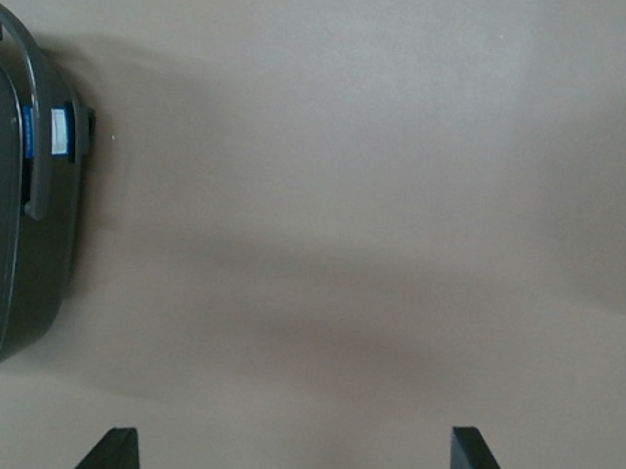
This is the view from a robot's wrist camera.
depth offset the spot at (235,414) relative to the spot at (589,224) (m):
0.093
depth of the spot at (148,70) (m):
0.593
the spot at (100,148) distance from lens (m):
0.617
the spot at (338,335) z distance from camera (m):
0.628
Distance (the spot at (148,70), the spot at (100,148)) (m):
0.106
